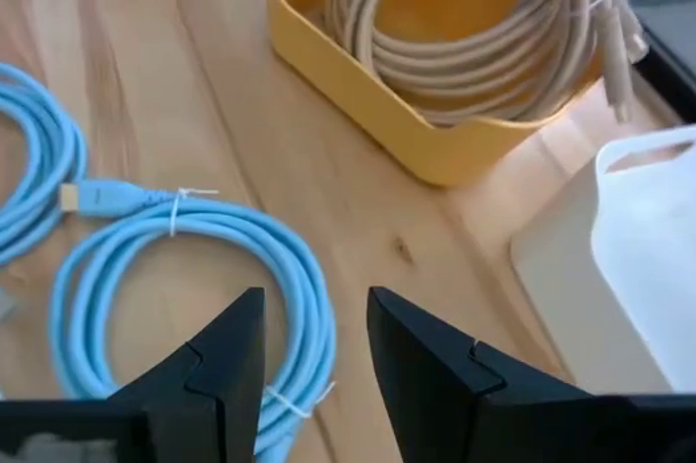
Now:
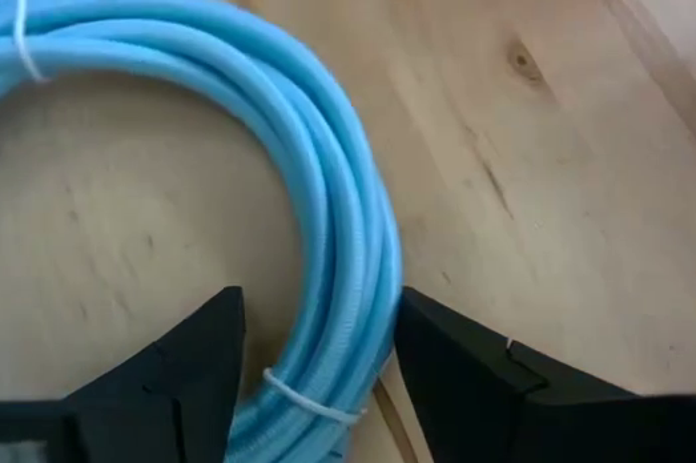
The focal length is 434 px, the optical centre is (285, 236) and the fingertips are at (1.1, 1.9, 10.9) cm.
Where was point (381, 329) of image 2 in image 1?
[326, 371]
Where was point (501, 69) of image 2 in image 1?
[390, 253]
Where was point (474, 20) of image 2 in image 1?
[378, 228]
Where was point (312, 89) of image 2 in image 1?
[297, 252]
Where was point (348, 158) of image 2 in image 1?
[312, 286]
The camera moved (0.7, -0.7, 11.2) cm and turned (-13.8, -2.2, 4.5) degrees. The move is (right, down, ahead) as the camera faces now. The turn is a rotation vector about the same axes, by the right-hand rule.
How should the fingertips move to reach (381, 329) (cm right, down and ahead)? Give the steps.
Same point in image 1: (326, 371)
Lens distortion: small
Corrected for the turn = (326, 371) rotated by (13.8, 2.2, -4.5) degrees = (347, 259)
Shift in y = 259 - 329 = -70 px
Pixels from centre = 259 - 236 = 23 px
Depth = (focal length * move down - pixels from centre * move ahead) / shift = (434 * (-0.7) - 23 * 11.2) / (-70) = (-303.8 - 257.6) / (-70) = -561.4 / (-70) = 8.0 cm
Right of the camera = (x - centre x) * depth / focal length = (381 - 285) * 8.0 / 434 = 1.8 cm
Down from the camera = (y - centre y) * depth / focal length = (329 - 236) * 8.0 / 434 = 1.7 cm
Offset = (right, down, depth) - fingertips = (1.8, 1.7, 8.0) - (1.1, 1.9, 10.9) = (0.7, -0.2, -2.9) cm
Between the fingers? maybe
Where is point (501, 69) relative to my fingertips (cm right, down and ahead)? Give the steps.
Same point in image 1: (390, 253)
Lens distortion: small
Corrected for the turn = (390, 253) rotated by (13.8, 2.2, -4.5) degrees = (407, 138)
Shift in x = 407 - 501 = -94 px
Pixels from centre = 407 - 285 = 122 px
Depth = (focal length * move right - pixels from centre * move ahead) / shift = (434 * 0.7 - 122 * 11.2) / (-94) = (303.8 - 1366.4) / (-94) = -1062.6 / (-94) = 11.3 cm
Right of the camera = (x - centre x) * depth / focal length = (501 - 285) * 11.3 / 434 = 5.6 cm
Down from the camera = (y - centre y) * depth / focal length = (69 - 236) * 11.3 / 434 = -4.3 cm
Offset = (right, down, depth) - fingertips = (5.6, -4.3, 11.3) - (1.1, 1.9, 10.9) = (4.5, -6.2, 0.4) cm
Between the fingers? no
